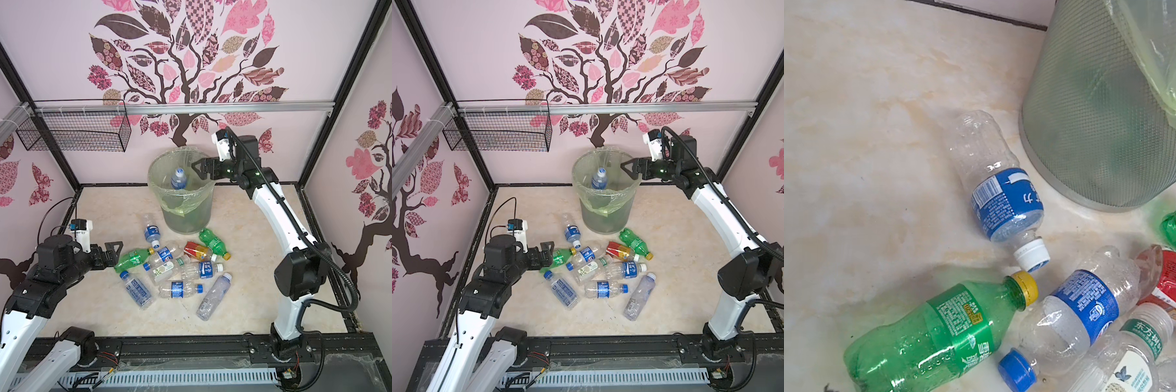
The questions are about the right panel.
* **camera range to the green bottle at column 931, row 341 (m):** 0.266
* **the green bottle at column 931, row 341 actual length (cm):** 15.6
